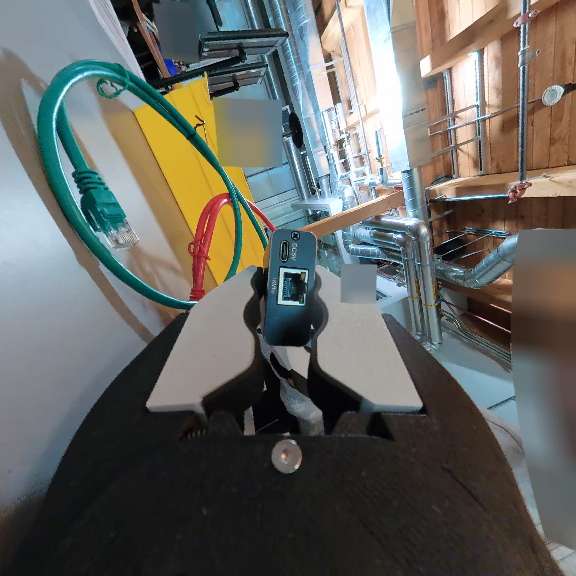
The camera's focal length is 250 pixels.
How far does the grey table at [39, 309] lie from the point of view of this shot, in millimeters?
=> 81 mm
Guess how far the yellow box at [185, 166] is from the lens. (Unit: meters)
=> 0.34 m
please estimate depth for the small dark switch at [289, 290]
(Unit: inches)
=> 4 in
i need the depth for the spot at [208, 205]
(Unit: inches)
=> 8 in
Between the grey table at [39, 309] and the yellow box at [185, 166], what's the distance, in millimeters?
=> 318 mm
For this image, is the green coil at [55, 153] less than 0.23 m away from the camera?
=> yes
